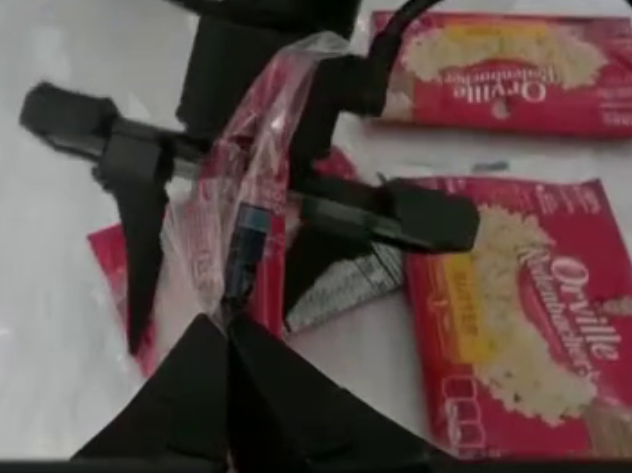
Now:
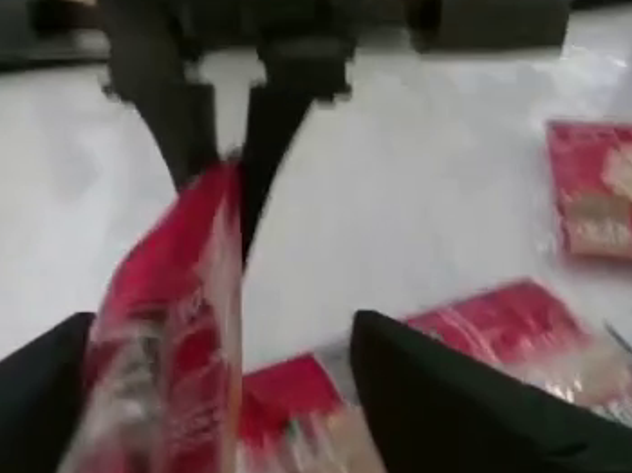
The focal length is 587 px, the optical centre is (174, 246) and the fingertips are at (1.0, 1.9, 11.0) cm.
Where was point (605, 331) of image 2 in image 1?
[375, 176]
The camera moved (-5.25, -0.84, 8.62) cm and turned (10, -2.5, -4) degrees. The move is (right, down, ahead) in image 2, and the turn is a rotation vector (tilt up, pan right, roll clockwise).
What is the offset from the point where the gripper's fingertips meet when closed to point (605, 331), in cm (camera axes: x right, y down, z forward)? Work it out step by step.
In image 1: (375, 176)
Lens distortion: small
Without the rotation = (375, 176) rotated by (-10, 2.5, 4) degrees = (404, 294)
Disparity in x = 404 - 605 = -201 px
Pixels from centre = 404 - 174 = 230 px
Depth = (focal length * move right - pixels from centre * move ahead) / disparity = (587 * (-5.25) - 230 * 8.62) / (-201) = (-3081.75 - 1982.6) / (-201) = -5064.35 / (-201) = 25.2 cm
Right of the camera: about 18.8 cm
Down from the camera: about 3.7 cm
From the fingertips = (right, down, depth) - fingertips = (18.8, 3.7, 25.2) - (1.0, 1.9, 11.0) = (17.8, 1.8, 14.2) cm
Would closing now pinch that exact spot? no
